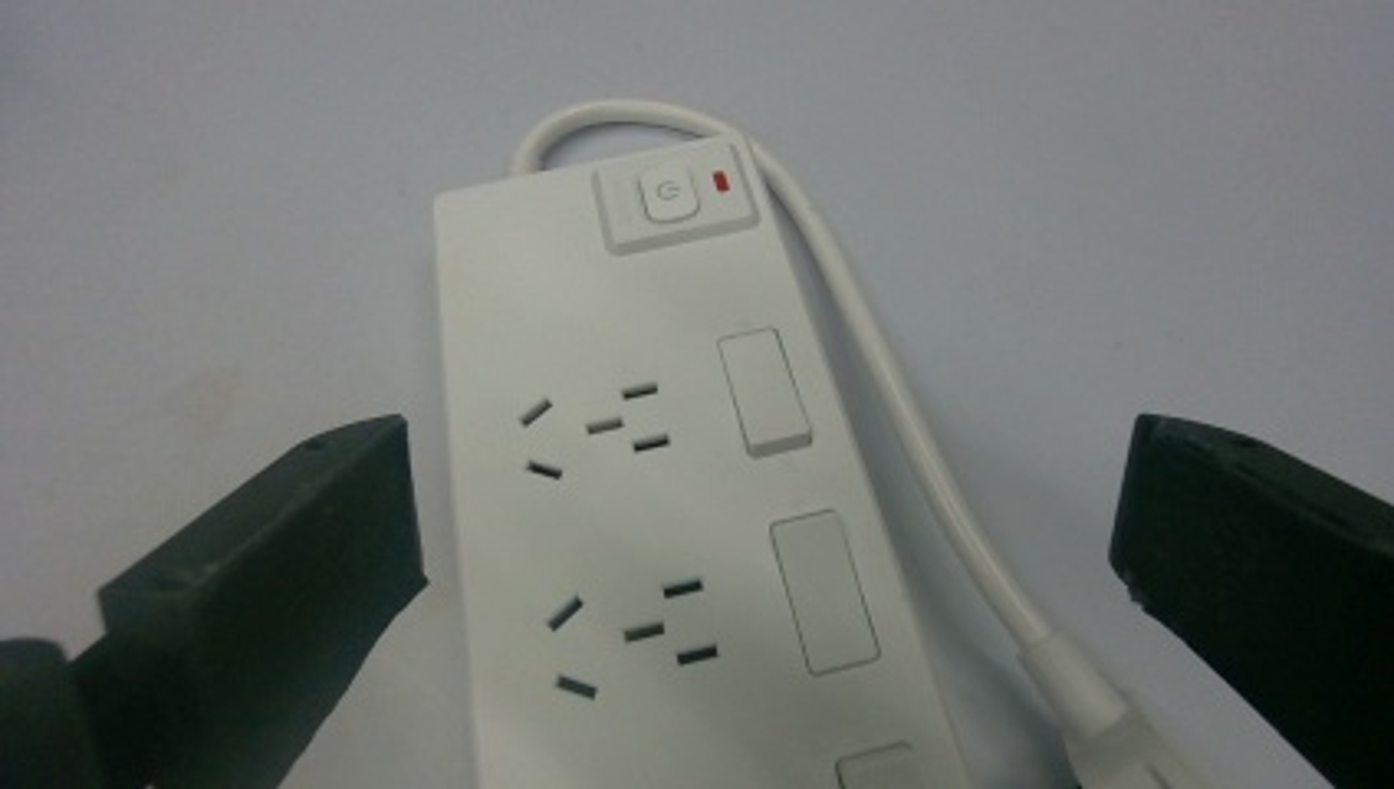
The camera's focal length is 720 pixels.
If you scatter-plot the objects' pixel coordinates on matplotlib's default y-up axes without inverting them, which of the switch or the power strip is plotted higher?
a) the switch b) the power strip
b
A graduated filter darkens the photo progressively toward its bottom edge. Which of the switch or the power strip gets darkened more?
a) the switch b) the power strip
b
